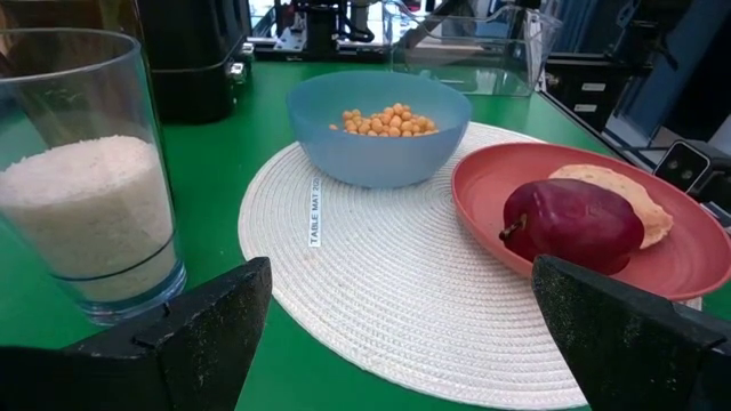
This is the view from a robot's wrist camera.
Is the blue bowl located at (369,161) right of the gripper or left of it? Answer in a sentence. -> The answer is left.
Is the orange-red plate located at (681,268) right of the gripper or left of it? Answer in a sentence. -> The answer is right.
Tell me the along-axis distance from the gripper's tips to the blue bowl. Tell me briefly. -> Looks like 7.9 inches.
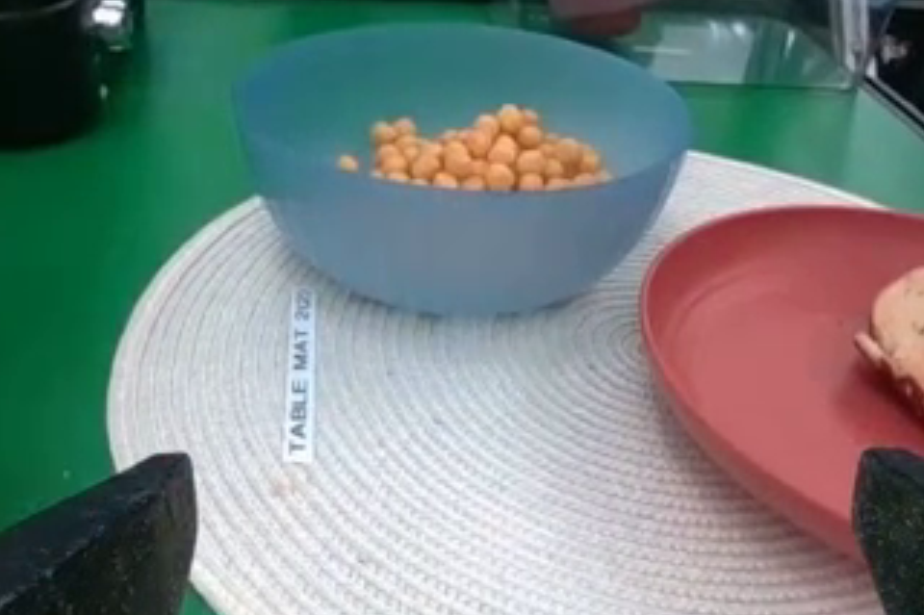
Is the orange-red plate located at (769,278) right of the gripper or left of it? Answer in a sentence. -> The answer is right.
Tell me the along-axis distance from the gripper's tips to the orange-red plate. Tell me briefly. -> Looks like 10.0 inches.
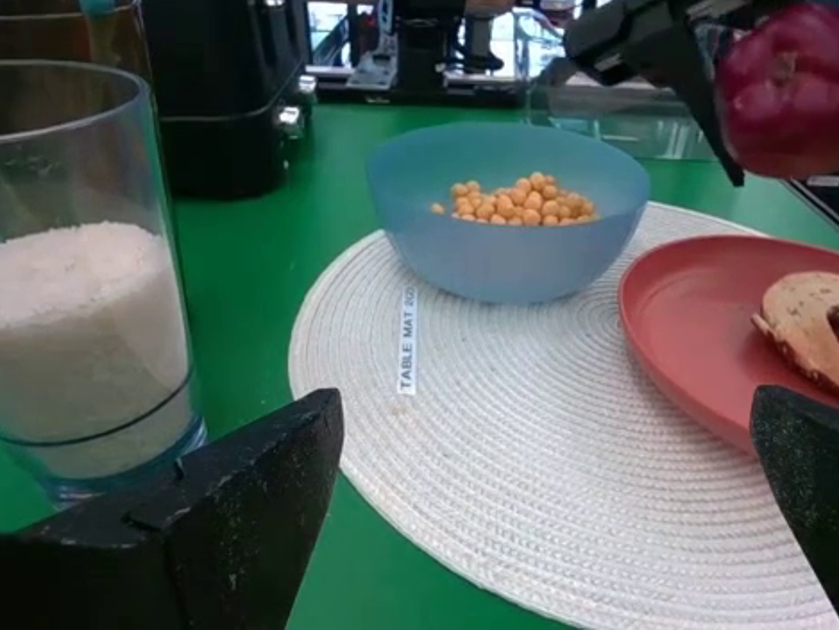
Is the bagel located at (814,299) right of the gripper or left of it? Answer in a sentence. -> The answer is right.
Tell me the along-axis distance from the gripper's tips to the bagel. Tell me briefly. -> Looks like 8.4 inches.
